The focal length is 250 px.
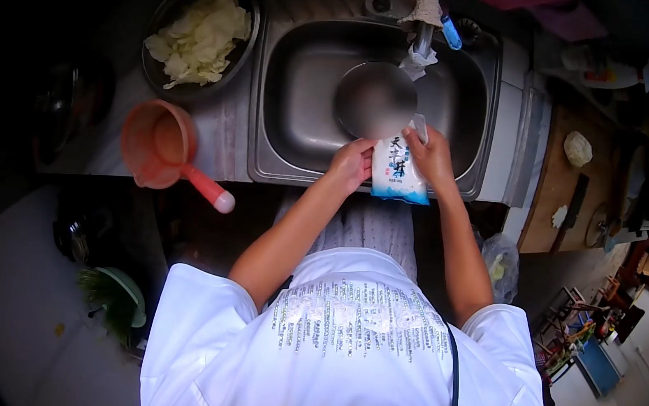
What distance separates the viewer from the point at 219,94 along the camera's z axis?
44.6cm

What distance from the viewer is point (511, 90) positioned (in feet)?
1.42

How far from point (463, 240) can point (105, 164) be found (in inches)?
33.78

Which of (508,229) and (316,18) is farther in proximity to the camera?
(508,229)

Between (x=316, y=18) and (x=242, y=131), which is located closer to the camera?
(x=316, y=18)

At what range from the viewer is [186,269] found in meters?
0.29

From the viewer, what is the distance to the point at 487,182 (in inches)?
20.33

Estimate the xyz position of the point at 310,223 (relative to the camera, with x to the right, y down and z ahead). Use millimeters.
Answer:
(-22, 31, 379)

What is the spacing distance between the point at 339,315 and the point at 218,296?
139 millimetres

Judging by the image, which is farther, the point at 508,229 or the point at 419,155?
the point at 508,229

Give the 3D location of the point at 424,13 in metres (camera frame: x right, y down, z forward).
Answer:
(0.094, -0.182, 0.178)

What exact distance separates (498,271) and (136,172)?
977mm

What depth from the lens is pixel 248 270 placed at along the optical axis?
0.34 metres

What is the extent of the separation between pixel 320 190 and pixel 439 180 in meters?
0.18

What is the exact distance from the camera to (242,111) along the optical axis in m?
0.46

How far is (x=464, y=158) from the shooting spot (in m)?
0.53

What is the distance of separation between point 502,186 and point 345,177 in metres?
0.44

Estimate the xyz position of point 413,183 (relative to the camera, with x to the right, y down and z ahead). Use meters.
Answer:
(0.146, -0.031, 0.398)

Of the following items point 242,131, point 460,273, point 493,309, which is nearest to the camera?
point 493,309

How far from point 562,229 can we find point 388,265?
0.65 metres

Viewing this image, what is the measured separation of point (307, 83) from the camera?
0.55m

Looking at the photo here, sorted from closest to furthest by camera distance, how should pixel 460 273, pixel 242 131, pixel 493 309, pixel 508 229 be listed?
pixel 493 309 < pixel 460 273 < pixel 242 131 < pixel 508 229

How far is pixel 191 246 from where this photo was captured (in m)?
1.36
